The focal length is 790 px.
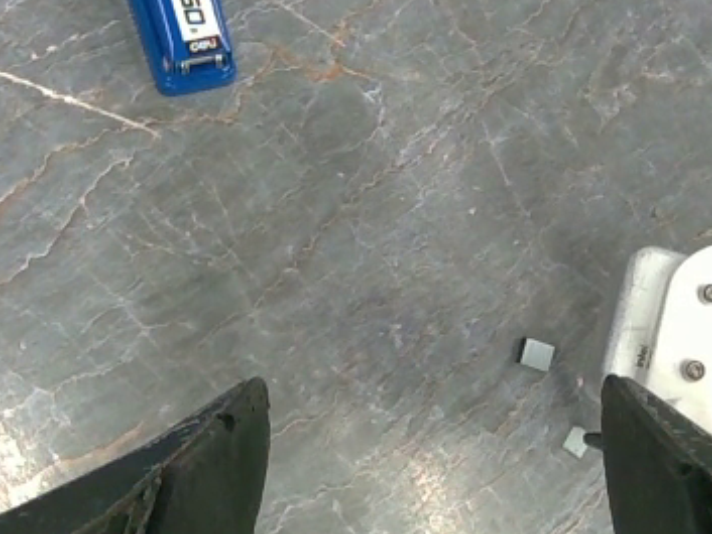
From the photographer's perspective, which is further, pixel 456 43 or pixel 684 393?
pixel 456 43

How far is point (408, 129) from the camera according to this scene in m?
0.357

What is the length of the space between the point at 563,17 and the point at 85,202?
237 millimetres

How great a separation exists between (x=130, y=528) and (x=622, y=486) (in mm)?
79

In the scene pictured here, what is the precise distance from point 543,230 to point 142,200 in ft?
0.588

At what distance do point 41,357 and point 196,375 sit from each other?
57 millimetres

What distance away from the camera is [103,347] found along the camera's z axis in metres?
0.317

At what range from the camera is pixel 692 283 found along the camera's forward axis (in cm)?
19.2

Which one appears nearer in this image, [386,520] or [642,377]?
[642,377]

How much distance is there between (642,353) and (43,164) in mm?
237

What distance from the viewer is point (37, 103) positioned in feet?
1.048

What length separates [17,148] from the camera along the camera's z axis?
31.6 cm

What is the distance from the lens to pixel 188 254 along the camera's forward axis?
1.078 ft

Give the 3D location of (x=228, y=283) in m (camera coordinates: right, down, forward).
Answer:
(-0.051, 0.007, 0.331)

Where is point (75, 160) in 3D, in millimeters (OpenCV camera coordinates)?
(-108, -41, 321)

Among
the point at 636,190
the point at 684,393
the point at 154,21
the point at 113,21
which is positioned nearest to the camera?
the point at 684,393

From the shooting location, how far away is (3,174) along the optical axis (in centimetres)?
31.4

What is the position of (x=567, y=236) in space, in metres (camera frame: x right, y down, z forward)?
(0.102, -0.015, 0.374)

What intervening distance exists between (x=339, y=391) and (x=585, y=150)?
0.168 m

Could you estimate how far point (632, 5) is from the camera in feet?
1.294

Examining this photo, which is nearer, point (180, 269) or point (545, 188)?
point (180, 269)

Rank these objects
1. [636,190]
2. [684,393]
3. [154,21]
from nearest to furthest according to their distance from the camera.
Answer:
[684,393], [154,21], [636,190]

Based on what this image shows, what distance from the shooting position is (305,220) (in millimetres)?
342
